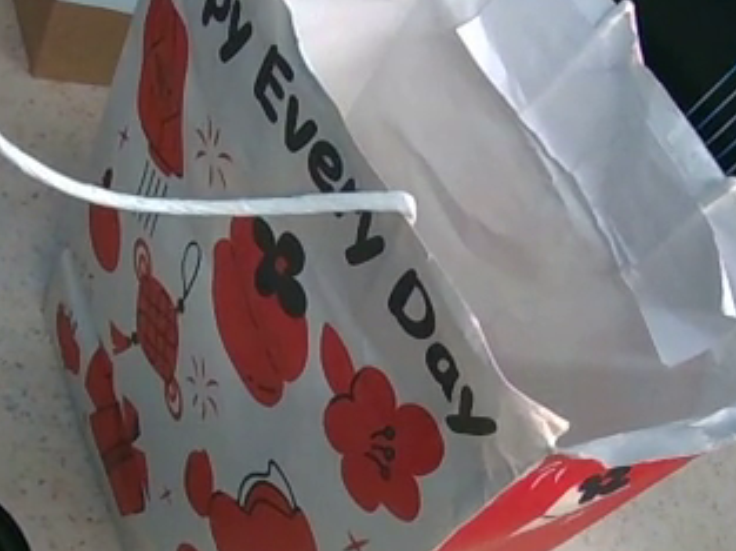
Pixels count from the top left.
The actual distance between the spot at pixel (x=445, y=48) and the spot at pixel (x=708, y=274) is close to fourteen centimetres.
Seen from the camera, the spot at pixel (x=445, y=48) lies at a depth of thirty-six centimetres.
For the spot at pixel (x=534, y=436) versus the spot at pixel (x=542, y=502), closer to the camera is the spot at pixel (x=534, y=436).
